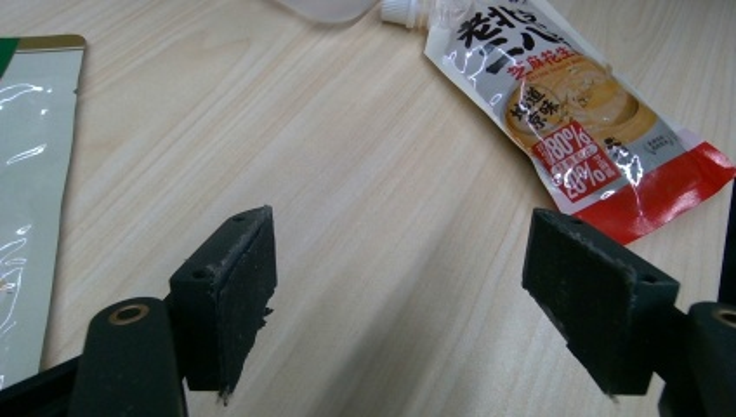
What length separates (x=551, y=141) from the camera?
160 mm

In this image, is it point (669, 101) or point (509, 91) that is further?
point (669, 101)

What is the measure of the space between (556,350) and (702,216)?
3.93 inches

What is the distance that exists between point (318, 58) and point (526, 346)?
0.518 ft

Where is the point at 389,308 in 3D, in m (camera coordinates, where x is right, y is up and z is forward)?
(0.008, -0.036, 0.136)

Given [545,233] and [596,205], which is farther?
[596,205]

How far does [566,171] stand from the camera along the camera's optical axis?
0.156m

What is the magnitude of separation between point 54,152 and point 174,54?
68 mm

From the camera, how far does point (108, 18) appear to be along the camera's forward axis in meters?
0.185

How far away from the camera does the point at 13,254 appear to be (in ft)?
0.413

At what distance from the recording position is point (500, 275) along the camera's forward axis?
145 mm

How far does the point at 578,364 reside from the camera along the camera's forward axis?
5.22 inches

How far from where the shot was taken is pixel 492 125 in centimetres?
17.9

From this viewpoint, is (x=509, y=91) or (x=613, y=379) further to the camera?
(x=509, y=91)

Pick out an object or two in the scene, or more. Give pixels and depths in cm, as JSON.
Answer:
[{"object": "spouted sauce pouch", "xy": [573, 112], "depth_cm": 16.3}]

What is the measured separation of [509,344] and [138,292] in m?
0.131

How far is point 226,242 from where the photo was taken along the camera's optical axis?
0.262 feet

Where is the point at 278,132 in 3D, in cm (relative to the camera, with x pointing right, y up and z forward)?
(-3.9, 3.3, 16.5)
